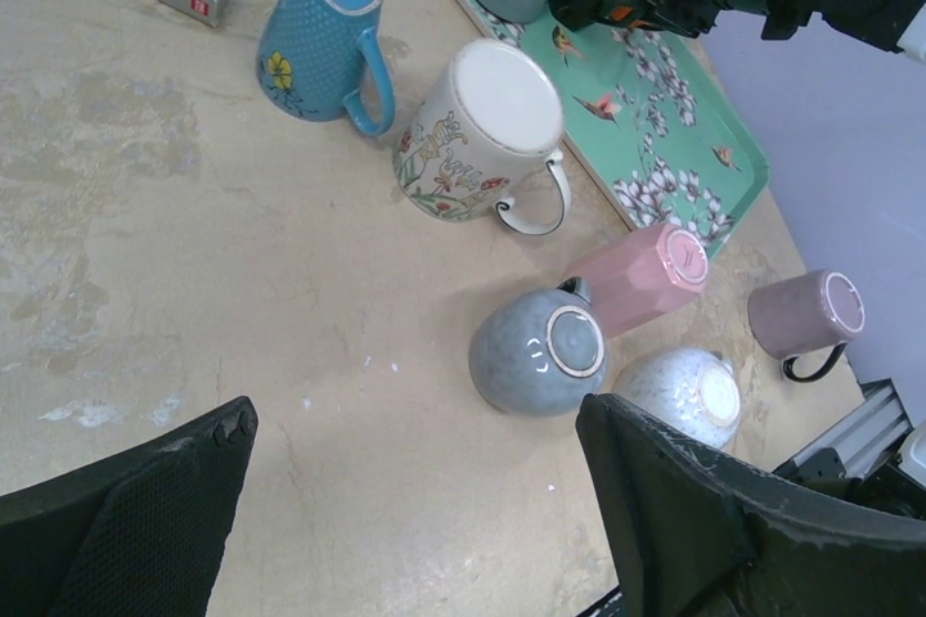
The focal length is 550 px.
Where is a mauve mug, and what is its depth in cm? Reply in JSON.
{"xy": [808, 315], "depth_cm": 59.3}
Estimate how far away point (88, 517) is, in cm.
8.1
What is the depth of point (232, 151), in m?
0.407
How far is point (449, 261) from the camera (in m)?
0.470
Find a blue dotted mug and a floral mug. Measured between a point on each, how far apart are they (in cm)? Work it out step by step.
Blue dotted mug: pixel (319, 39), depth ≈ 37.8 cm
Floral mug: pixel (482, 135), depth ≈ 38.3 cm
Gap across the image ≈ 13.0 cm
Depth gap = 38.3 - 37.8 = 0.5 cm
Straight-line distance = √(gap across the image² + depth gap²) = √(13.0² + 0.5²) = 13.0 cm
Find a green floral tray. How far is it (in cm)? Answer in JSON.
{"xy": [664, 147], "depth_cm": 65.9}
